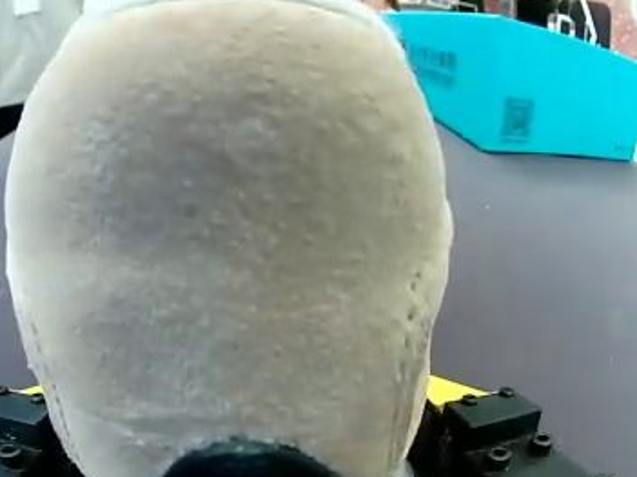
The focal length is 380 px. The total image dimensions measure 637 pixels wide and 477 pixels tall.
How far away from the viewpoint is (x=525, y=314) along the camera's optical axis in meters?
0.165

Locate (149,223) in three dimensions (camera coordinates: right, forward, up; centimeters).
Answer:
(-2.1, 4.4, 0.2)

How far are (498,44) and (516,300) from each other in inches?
10.38

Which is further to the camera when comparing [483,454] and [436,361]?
[436,361]

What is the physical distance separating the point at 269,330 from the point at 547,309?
174 millimetres

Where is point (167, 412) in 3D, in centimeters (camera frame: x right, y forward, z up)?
(-2.0, 4.6, -2.4)

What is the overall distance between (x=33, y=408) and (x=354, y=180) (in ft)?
0.263

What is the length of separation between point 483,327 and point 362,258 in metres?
0.133

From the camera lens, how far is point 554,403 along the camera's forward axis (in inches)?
4.76

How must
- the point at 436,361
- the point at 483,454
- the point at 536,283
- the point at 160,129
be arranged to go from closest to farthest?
the point at 160,129 → the point at 483,454 → the point at 436,361 → the point at 536,283

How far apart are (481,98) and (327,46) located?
37.1cm

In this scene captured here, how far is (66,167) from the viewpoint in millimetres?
42

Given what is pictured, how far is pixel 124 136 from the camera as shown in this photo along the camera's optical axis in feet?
0.138

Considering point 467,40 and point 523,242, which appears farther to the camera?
point 467,40

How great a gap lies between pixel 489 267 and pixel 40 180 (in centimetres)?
20.6

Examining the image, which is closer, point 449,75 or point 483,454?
point 483,454

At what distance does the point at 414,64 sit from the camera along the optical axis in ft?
1.619

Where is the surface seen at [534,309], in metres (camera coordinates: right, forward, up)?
(0.110, 0.169, -0.035)

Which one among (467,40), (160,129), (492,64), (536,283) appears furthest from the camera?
(467,40)

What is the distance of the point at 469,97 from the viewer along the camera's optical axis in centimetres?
37.5

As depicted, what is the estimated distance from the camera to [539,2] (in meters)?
4.323

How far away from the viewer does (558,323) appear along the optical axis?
159 mm

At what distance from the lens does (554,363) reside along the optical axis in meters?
0.138
